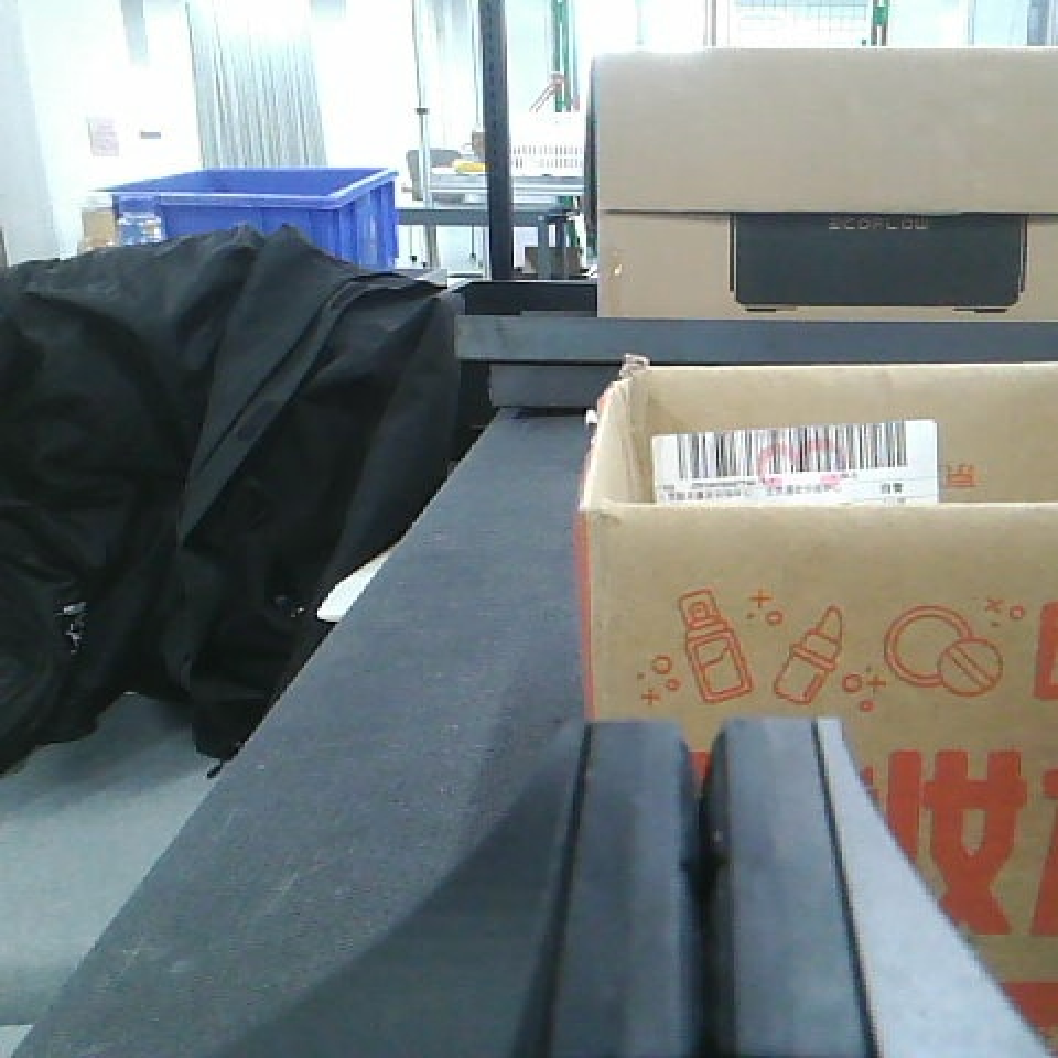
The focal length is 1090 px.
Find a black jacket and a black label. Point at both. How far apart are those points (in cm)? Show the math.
Black jacket: pixel (199, 463), depth ~ 102.4 cm
Black label: pixel (880, 265), depth ~ 91.6 cm
Difference across the image ~ 63.8 cm
Depth difference = 102.4 - 91.6 = 10.8 cm
Total distance = sqrt(difference across the image**2 + depth difference**2) = sqrt(63.8**2 + 10.8**2) = 64.7 cm
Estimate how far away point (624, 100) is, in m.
0.878
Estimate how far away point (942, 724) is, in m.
0.242
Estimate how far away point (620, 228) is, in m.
0.910
